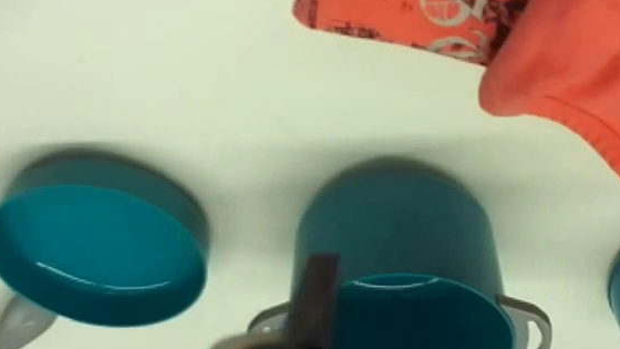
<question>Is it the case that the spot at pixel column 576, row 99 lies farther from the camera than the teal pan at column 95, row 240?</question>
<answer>no</answer>
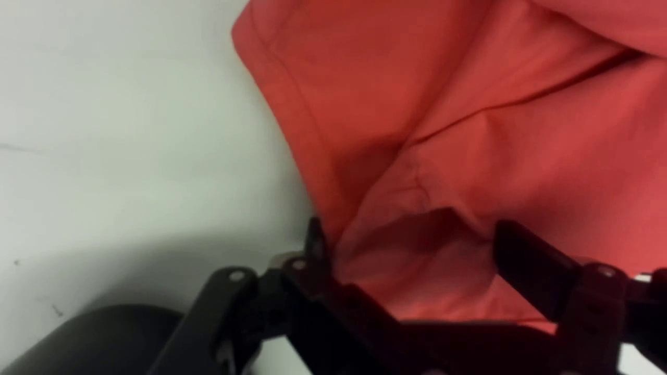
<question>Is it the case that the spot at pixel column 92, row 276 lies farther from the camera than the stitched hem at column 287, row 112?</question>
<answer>yes</answer>
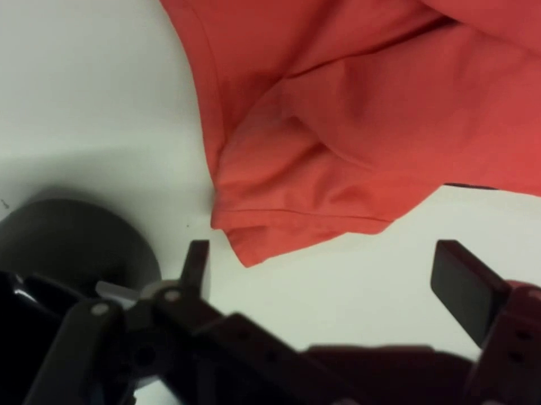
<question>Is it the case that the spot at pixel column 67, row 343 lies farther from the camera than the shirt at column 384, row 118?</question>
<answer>no</answer>
